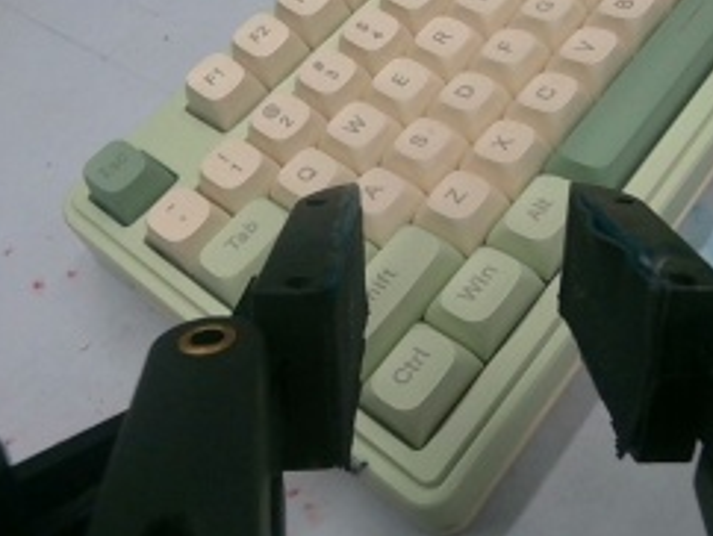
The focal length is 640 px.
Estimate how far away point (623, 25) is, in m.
0.17
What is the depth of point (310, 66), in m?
0.18
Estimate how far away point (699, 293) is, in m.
0.08
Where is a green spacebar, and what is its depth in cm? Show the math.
Position in the image: (620, 131)
Opposite edges: (658, 29), (709, 70)
Apparent span = √((709 - 658)² + (70 - 29)²) = 65 px
True span ≈ 1.7 cm
Depth = focal length × true span / apparent span = 640 × 1.7 / 65 = 16.7 cm
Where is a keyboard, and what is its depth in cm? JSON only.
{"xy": [478, 66], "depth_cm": 17.5}
